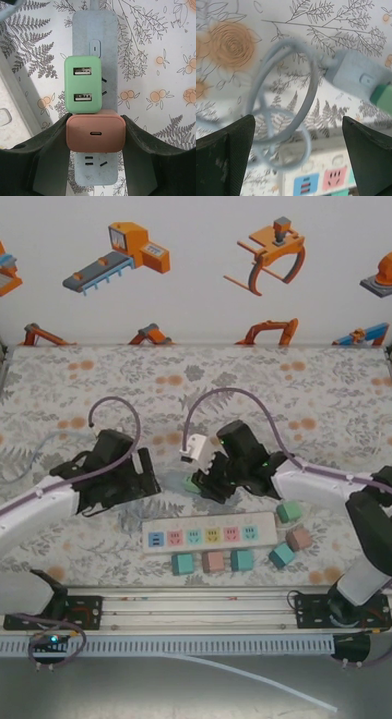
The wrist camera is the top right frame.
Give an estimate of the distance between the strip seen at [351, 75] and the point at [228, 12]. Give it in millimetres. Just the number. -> 134
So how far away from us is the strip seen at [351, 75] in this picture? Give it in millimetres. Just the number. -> 171
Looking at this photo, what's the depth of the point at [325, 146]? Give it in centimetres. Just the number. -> 20.9
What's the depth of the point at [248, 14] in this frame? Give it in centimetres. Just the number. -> 14.8
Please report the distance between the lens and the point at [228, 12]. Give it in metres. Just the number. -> 0.143
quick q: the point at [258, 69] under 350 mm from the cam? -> Yes.
